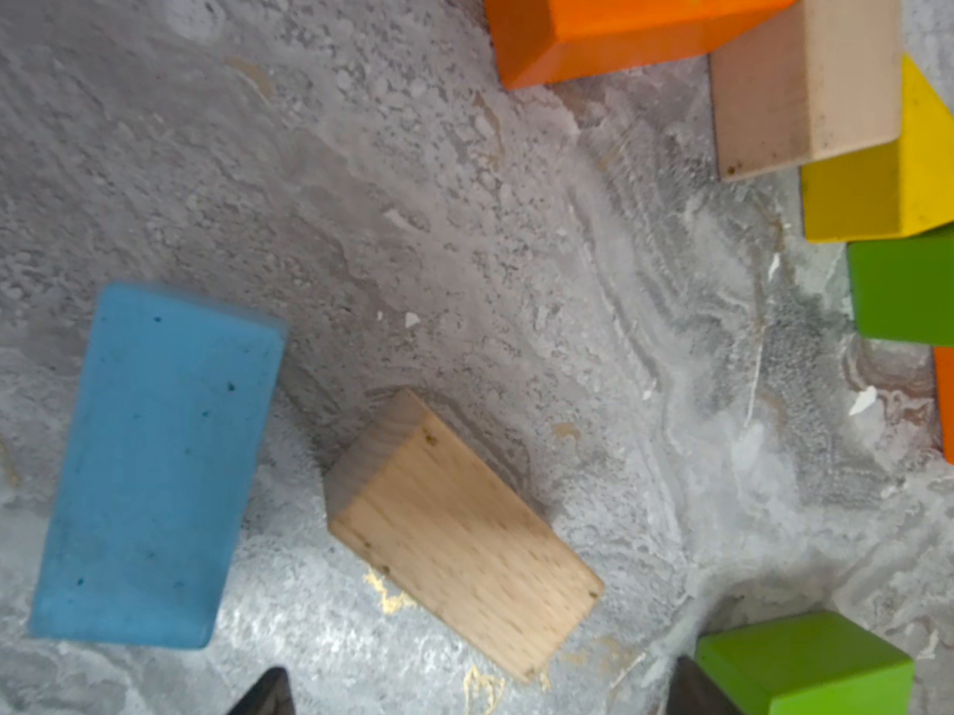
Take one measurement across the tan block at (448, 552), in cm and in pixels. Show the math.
Actual size ≈ 2.8 cm
Opposite edges: (411, 596), (508, 486)
Size in pixels = √((508 − 411)² + (596 − 486)²) = 147 px
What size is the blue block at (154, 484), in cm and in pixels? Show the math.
Actual size ≈ 5.7 cm
Opposite edges: (119, 642), (197, 298)
Size in pixels = √((197 − 119)² + (642 − 298)²) = 353 px
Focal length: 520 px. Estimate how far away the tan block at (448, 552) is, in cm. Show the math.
Depth = focal length × actual size ÷ size in pixels = 520 × 2.8 ÷ 147 = 9.9 cm
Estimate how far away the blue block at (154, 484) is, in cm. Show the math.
Depth = focal length × actual size ÷ size in pixels = 520 × 5.7 ÷ 353 = 8.4 cm
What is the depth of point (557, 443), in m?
0.140
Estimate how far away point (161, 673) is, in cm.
11.8
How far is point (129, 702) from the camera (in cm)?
11.7
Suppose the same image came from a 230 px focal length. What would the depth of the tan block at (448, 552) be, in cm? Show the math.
Depth = focal length × actual size ÷ size in pixels = 230 × 2.8 ÷ 147 = 4.4 cm
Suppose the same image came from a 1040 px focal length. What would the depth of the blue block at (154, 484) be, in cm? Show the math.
Depth = focal length × actual size ÷ size in pixels = 1040 × 5.7 ÷ 353 = 16.8 cm
